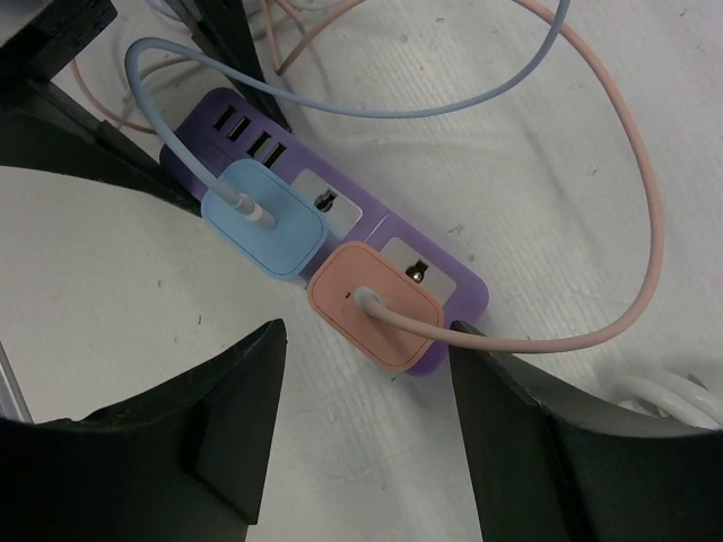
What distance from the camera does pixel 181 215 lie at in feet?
0.784

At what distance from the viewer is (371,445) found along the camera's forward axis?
0.707 feet

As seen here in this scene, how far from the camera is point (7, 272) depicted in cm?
26.4

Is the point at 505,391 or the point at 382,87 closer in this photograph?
the point at 505,391

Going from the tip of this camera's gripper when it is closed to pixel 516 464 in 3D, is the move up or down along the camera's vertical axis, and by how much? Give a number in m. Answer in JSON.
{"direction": "down", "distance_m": 0.017}

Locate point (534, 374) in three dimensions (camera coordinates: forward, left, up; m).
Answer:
(0.096, -0.036, -0.021)

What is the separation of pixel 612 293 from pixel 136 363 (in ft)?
0.803

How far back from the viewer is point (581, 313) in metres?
0.196

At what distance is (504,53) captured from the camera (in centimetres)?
20.5

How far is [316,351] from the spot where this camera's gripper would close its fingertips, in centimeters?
7.9

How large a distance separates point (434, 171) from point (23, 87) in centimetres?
15.8

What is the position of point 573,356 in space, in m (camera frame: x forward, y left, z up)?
(0.197, -0.090, -0.035)

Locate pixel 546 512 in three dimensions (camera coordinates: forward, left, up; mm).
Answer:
(70, -28, -37)

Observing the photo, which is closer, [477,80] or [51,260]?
[477,80]

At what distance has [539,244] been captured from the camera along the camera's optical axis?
0.201 m

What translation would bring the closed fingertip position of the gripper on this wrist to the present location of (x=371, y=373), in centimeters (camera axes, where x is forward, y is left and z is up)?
(6.7, -0.2, -2.8)

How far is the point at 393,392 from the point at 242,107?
14.9 cm

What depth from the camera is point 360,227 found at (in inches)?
7.32

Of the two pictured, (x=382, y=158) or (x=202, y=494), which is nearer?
(x=202, y=494)

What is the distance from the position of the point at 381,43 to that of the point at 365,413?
0.182 metres

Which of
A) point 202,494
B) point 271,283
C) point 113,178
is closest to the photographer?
point 202,494

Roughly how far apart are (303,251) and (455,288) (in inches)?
2.68

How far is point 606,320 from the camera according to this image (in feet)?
0.637

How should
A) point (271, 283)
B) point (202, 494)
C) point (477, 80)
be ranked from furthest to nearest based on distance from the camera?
point (271, 283) > point (477, 80) > point (202, 494)

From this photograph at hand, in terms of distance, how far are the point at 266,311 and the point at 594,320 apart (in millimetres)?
156

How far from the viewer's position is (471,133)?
20.8 cm

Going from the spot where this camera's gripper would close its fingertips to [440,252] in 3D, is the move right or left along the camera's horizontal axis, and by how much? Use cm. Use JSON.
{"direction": "right", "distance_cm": 3.0}
